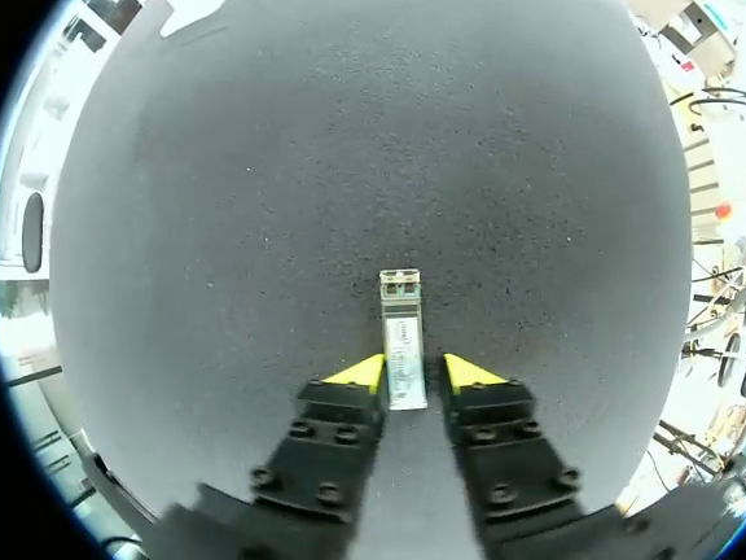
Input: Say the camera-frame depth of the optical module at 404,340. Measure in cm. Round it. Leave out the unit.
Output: 10
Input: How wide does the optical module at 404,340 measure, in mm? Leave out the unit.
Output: 15
